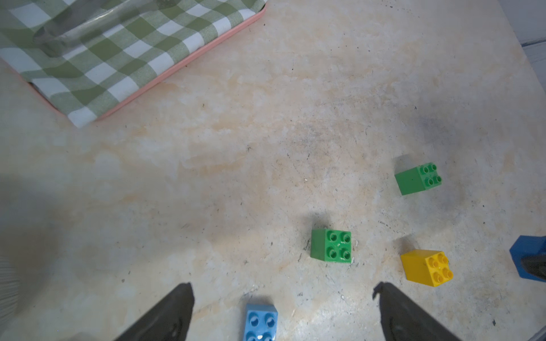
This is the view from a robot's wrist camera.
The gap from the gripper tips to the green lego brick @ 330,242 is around 12.2 centimetres.
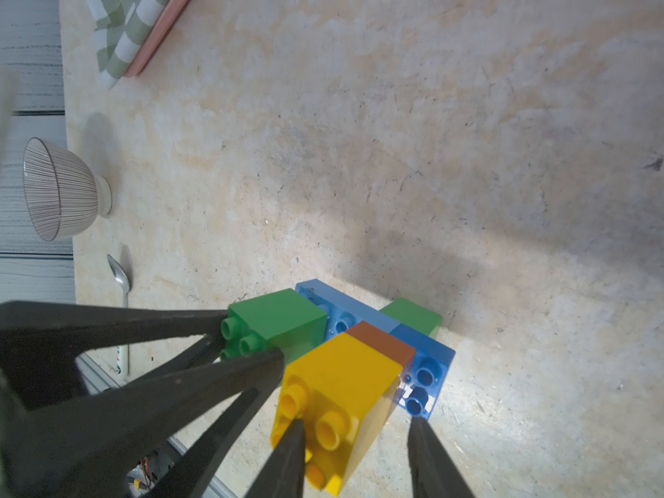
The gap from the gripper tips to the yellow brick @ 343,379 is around 1.7 centimetres.
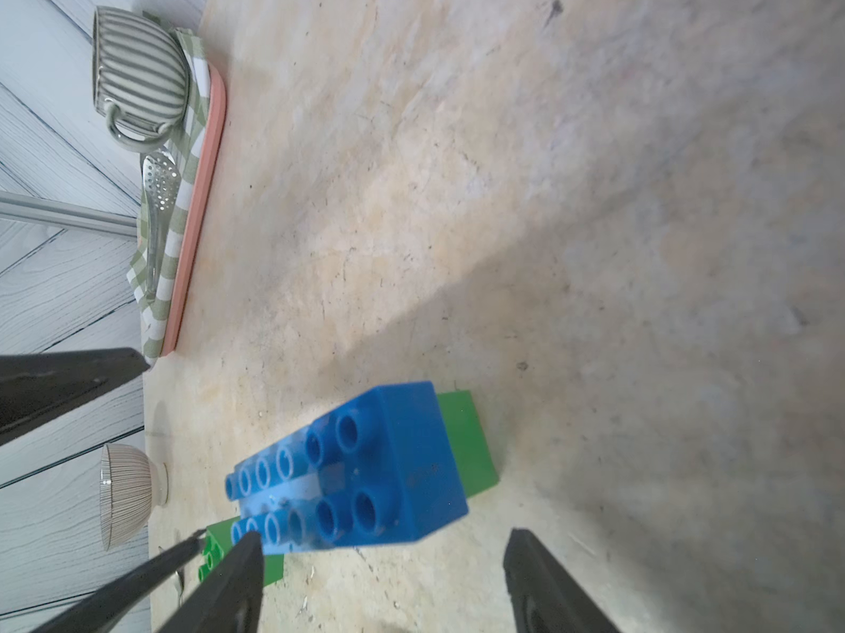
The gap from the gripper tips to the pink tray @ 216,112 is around 34.4 centimetres.
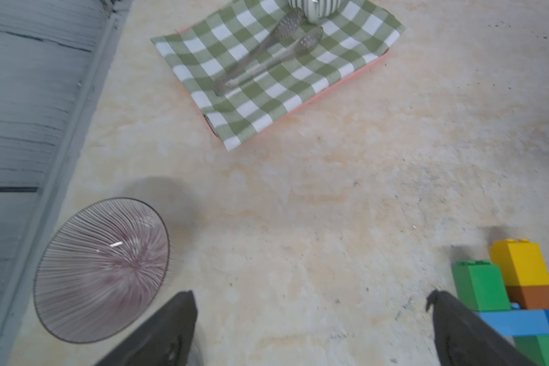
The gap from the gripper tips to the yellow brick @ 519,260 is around 27.7 centimetres.
